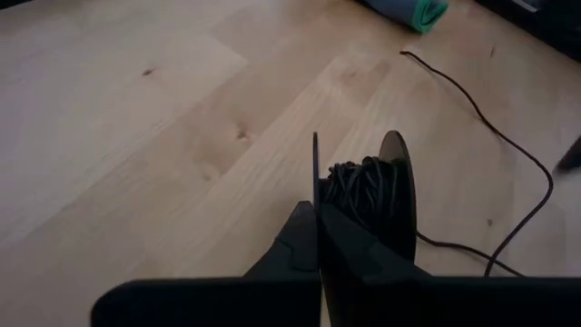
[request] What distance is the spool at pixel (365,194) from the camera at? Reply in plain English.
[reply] I'd estimate 5 in.
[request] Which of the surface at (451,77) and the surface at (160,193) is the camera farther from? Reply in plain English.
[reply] Probably the surface at (451,77).
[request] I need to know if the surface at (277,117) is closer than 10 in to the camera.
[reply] Yes.
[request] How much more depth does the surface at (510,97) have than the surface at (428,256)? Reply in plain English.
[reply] About 5 in.
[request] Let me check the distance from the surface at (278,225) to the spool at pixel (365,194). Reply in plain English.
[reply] Best guess: 2 in.
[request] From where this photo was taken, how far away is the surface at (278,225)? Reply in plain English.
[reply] Somewhere near 6 in.
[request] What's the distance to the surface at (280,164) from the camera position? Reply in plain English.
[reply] Its depth is about 7 in.
